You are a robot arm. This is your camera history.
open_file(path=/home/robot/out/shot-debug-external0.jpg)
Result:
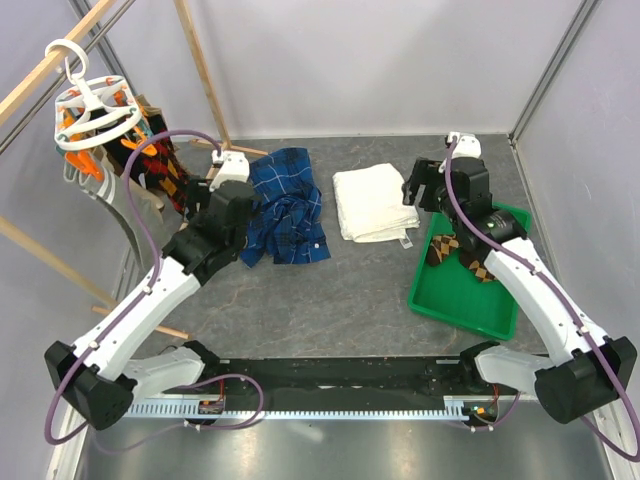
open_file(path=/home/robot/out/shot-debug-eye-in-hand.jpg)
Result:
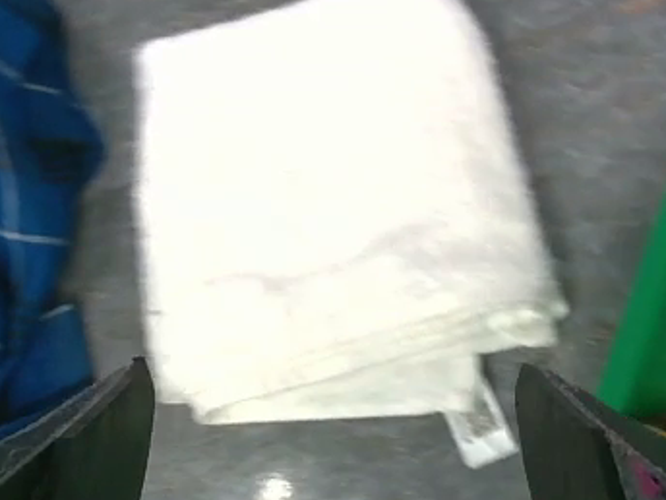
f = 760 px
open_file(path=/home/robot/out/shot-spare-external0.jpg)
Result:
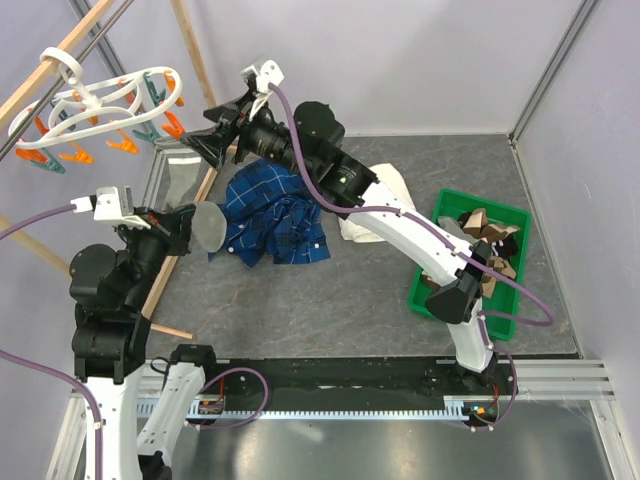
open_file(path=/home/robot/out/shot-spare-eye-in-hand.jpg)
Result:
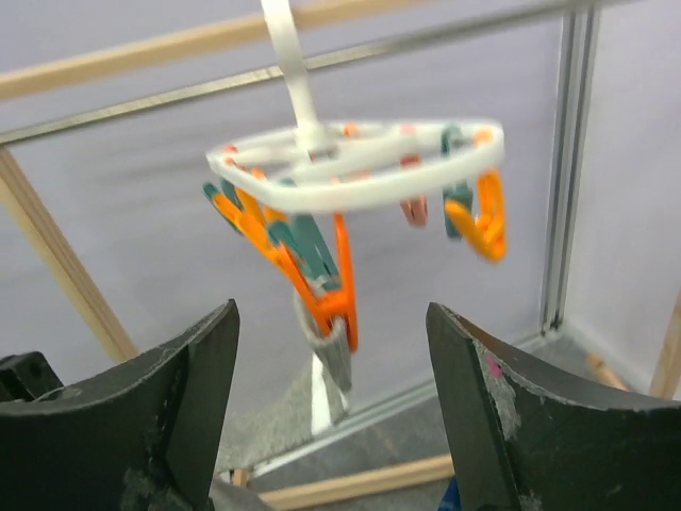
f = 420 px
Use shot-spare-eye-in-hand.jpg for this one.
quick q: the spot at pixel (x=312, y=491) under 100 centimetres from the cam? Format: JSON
{"estimate": true}
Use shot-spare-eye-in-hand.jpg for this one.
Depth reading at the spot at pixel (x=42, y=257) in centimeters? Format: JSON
{"estimate_cm": 33.5}
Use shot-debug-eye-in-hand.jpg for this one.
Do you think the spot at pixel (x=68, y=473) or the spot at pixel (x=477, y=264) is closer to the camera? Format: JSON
{"estimate": "spot at pixel (x=68, y=473)"}
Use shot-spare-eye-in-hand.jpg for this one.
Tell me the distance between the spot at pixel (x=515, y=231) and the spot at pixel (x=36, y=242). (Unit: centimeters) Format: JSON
{"estimate_cm": 65.6}
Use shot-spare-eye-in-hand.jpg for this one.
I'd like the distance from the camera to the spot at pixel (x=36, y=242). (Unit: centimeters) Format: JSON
{"estimate_cm": 32.9}
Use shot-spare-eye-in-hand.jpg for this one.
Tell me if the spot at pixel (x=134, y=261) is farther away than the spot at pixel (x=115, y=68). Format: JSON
{"estimate": true}
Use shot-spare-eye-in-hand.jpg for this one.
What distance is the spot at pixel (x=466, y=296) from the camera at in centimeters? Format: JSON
{"estimate_cm": 73.4}
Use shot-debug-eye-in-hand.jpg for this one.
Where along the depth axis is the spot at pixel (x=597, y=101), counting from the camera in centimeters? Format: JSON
{"estimate_cm": 41.1}
